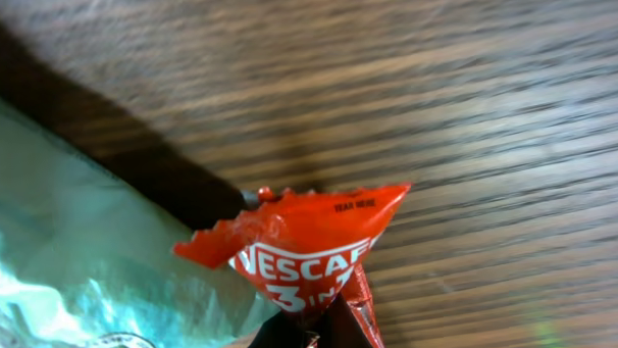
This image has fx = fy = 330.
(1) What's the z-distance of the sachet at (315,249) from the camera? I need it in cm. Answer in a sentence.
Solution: Along the camera's viewing axis, the sachet at (315,249) is 6.5 cm out.
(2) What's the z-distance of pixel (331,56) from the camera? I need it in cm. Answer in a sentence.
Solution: Along the camera's viewing axis, pixel (331,56) is 5.6 cm out.
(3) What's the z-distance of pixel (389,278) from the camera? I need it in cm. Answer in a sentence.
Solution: Along the camera's viewing axis, pixel (389,278) is 9.4 cm out.
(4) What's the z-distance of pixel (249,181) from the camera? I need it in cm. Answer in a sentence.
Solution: Along the camera's viewing axis, pixel (249,181) is 7.1 cm out.
